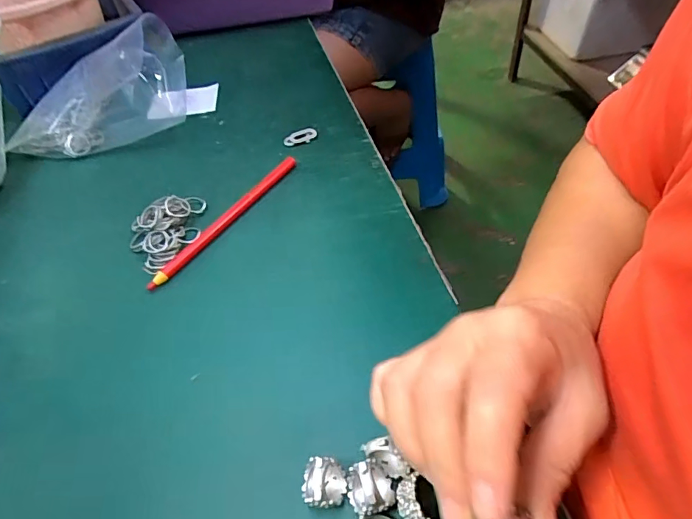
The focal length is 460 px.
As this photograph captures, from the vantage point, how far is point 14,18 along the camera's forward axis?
45.8 cm

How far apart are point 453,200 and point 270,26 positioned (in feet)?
2.93

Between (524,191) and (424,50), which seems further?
(524,191)

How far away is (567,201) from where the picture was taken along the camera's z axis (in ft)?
0.98

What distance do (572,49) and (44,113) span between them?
64.34 inches

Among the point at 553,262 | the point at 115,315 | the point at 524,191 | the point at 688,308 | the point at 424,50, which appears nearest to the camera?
the point at 688,308

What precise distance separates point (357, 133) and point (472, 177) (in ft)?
3.37

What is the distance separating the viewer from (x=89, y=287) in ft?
1.15

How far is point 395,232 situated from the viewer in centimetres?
36.2

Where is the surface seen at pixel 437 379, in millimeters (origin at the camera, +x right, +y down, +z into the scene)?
(36, 47, 179)

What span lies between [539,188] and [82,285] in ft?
4.46

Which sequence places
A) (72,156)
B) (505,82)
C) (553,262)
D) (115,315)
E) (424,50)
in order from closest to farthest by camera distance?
(553,262), (115,315), (72,156), (424,50), (505,82)

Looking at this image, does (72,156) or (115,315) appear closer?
(115,315)

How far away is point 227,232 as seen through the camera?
371mm

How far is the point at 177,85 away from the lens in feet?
1.66

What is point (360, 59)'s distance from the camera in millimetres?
931

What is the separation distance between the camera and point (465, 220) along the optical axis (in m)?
1.44

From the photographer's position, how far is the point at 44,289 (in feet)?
1.17

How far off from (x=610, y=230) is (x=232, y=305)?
0.25m

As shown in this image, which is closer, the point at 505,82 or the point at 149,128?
the point at 149,128

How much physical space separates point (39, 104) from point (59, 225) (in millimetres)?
181

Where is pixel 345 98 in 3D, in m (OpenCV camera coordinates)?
(-0.001, -0.176, 0.498)

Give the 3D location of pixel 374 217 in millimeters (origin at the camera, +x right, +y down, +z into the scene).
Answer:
(24, -35, 374)
